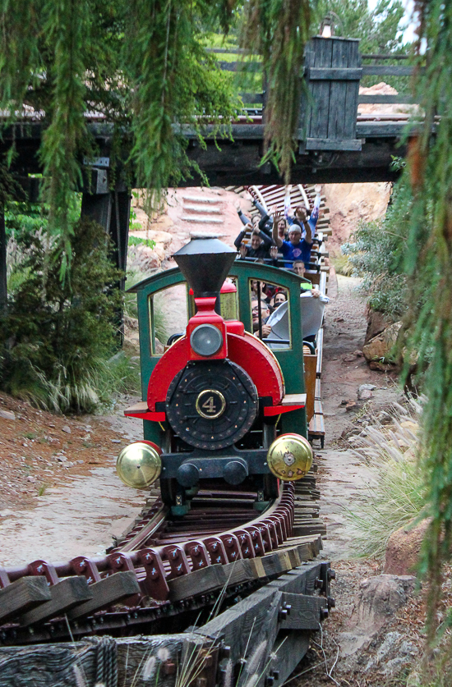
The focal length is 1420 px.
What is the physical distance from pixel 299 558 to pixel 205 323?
2.32 m

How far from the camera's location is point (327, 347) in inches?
1176

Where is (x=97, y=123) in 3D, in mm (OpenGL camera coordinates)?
(-1495, 2561, -16469)

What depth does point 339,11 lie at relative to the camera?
7207 millimetres

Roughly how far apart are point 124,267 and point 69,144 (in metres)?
20.6

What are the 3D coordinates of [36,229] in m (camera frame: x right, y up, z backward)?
(-2.60, 1.57, -19.42)

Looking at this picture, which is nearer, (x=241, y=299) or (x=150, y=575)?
(x=150, y=575)

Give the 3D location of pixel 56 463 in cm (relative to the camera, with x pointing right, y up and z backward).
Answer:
(-190, -134, -1584)

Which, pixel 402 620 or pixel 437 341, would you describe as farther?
pixel 402 620

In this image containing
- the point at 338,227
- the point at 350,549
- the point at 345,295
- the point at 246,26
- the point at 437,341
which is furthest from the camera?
the point at 338,227

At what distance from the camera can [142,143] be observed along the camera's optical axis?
3.61m

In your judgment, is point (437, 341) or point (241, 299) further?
point (241, 299)

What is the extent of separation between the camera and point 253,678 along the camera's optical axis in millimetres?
5512

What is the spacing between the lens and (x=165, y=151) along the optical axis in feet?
11.7

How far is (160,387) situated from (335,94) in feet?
27.8

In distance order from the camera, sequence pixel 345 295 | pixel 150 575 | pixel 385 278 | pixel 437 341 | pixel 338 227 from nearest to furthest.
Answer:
pixel 437 341 → pixel 150 575 → pixel 385 278 → pixel 345 295 → pixel 338 227

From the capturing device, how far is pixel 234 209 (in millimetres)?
46437

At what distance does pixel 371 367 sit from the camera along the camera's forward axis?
26.3 meters

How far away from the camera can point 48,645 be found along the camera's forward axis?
4.84m

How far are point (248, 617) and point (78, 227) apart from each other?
529 inches

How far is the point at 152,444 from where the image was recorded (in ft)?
33.8

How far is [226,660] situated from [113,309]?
1704 centimetres

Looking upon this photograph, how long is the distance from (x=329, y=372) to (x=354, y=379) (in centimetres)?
121
